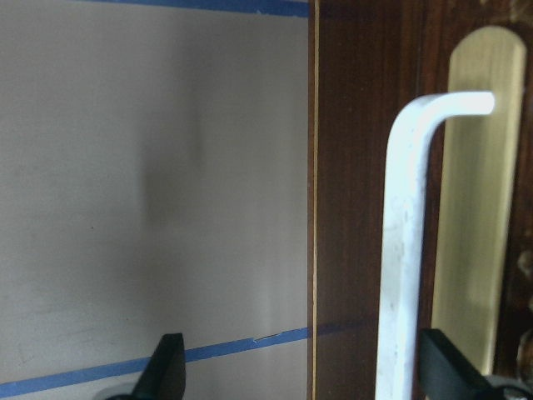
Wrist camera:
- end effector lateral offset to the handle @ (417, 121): 0.035 metres to the right
